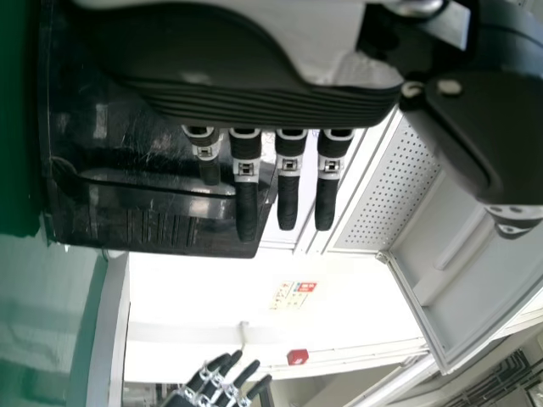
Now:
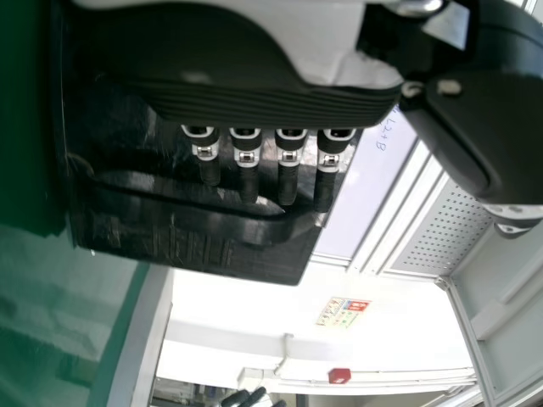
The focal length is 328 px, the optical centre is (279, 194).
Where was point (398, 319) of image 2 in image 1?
[346, 296]
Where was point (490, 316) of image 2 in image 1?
[431, 282]
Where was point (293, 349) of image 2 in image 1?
[250, 336]
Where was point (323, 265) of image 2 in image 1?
[272, 250]
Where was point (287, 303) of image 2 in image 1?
[239, 291]
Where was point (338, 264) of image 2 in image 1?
[285, 247]
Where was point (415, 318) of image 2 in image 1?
[362, 294]
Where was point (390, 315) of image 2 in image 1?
[338, 293]
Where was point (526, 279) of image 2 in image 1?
[459, 245]
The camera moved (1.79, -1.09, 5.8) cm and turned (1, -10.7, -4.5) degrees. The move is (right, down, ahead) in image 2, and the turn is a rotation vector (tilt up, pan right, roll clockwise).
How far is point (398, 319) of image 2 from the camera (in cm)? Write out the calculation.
Match in image 1: (346, 296)
Lens distortion: too large to triangulate
Depth ≈ 116.4 cm
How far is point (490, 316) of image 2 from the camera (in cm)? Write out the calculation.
Match in image 1: (431, 282)
Lens distortion: too large to triangulate
Depth ≈ 73.2 cm
